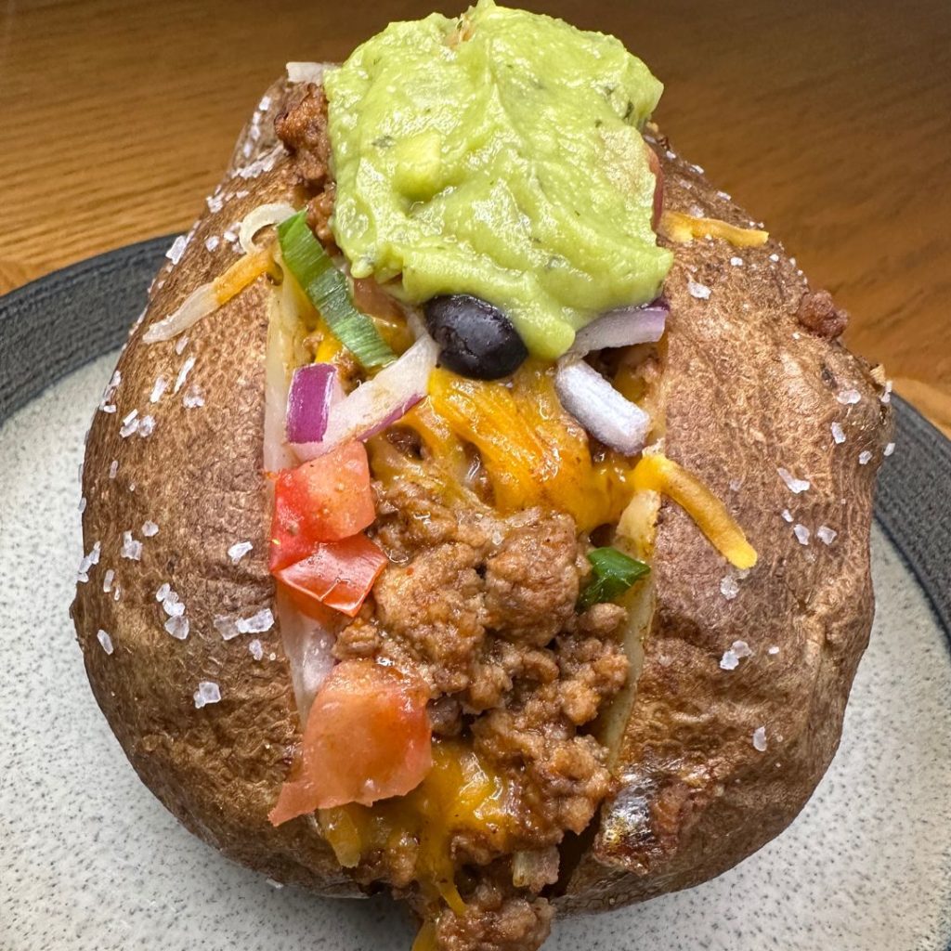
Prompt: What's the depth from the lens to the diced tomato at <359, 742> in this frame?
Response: The depth at the diced tomato at <359, 742> is 18.0 centimetres.

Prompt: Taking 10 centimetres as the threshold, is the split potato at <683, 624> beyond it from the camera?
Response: Yes.

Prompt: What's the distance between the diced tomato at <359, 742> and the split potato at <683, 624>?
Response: The straight-line distance between the diced tomato at <359, 742> and the split potato at <683, 624> is 4.0 centimetres.

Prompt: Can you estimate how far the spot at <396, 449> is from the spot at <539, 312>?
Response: The vector from the spot at <539, 312> to the spot at <396, 449> has a length of 2.4 centimetres.

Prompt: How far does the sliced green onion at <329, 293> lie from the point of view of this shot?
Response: Looking through the camera, the sliced green onion at <329, 293> is about 19.3 centimetres away.

